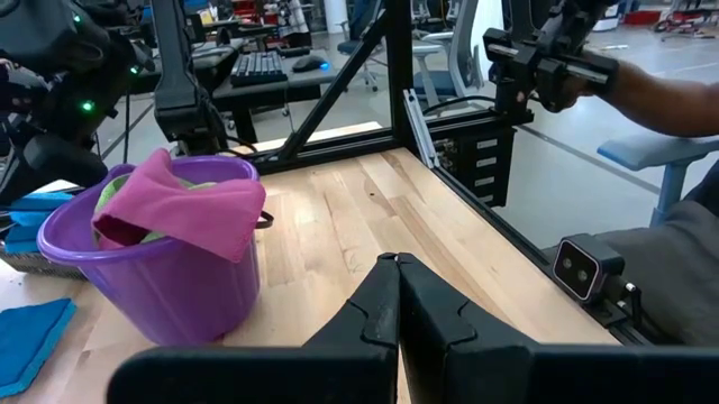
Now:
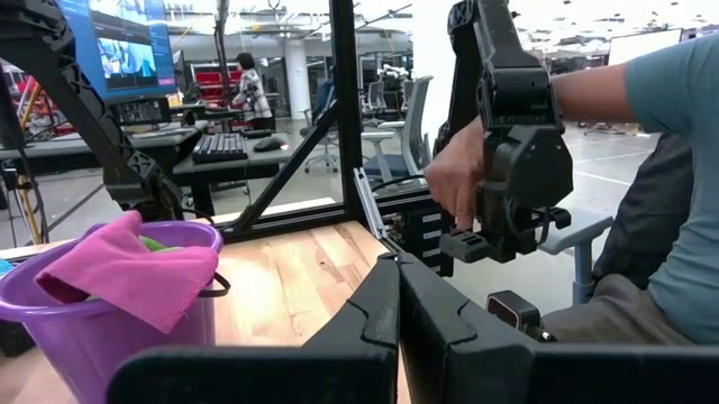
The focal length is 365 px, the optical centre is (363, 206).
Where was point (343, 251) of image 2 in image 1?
[393, 182]
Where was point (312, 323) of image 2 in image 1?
[365, 260]
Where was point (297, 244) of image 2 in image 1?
[344, 173]
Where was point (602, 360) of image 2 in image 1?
on the gripper
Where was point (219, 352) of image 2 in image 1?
on the gripper
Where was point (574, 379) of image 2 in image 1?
on the gripper
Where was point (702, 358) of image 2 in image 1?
on the gripper
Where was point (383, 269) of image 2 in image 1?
on the gripper
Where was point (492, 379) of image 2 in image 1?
on the gripper
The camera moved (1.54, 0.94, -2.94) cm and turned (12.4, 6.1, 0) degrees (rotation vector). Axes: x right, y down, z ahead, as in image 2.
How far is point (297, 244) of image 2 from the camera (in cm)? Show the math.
Same point in image 1: (344, 173)
Lens distortion: small
With the camera's turn undone = (344, 173) rotated by (-12.4, -6.1, 0) degrees = (304, 252)
Parallax in y = 252 - 244 = 8 px, too small to triangulate
Estimated depth: about 52.6 cm
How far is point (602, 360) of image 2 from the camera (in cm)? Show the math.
Same point in image 1: it moves with the camera, so can't triangulate
Estimated depth: about 3.5 cm
